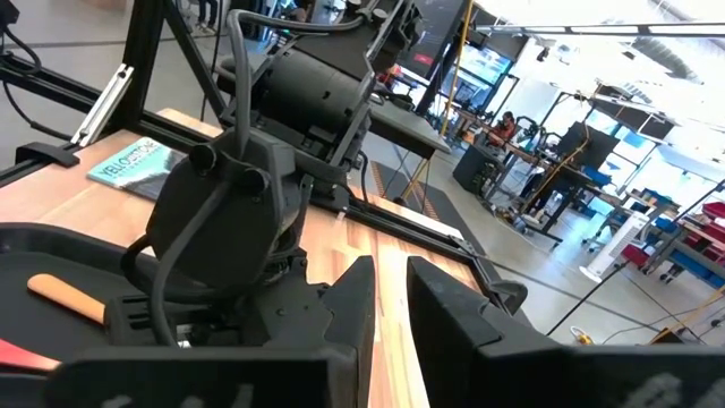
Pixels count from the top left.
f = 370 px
<question>Could you tell me how far apart the point at (x=66, y=317) and the point at (x=699, y=49) really are?</question>
<answer>583 centimeters</answer>
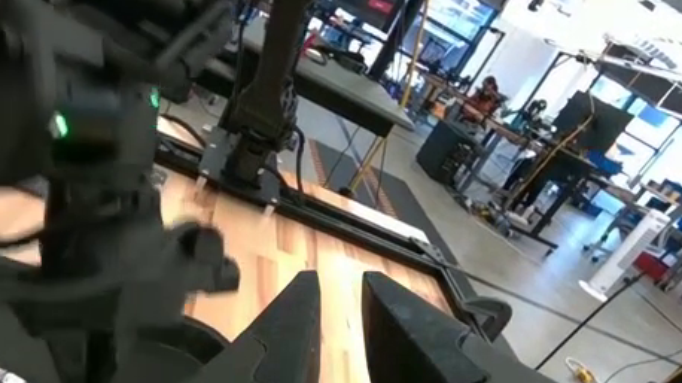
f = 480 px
<question>Could you tell me how far apart the point at (x=511, y=346) and the point at (x=109, y=260) really are?</question>
<answer>289 centimeters</answer>
